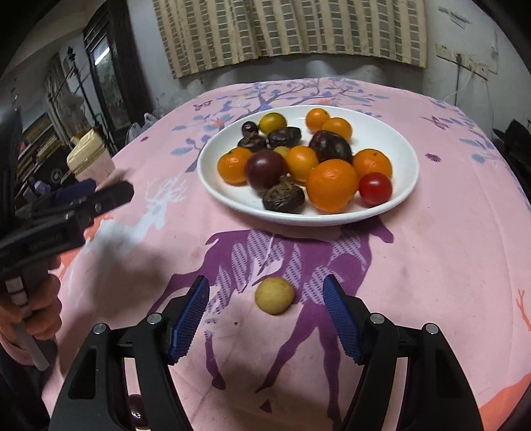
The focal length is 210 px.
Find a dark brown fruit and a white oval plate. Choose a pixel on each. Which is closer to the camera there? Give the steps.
Dark brown fruit: pixel (266, 166), depth ~ 17.4 cm
White oval plate: pixel (371, 133), depth ~ 23.8 cm
Depths: 17.4 < 23.8
Closer to the camera: dark brown fruit
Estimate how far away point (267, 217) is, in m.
0.147
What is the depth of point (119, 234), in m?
0.217
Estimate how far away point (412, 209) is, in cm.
16.2
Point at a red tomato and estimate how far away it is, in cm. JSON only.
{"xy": [375, 186], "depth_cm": 14.7}
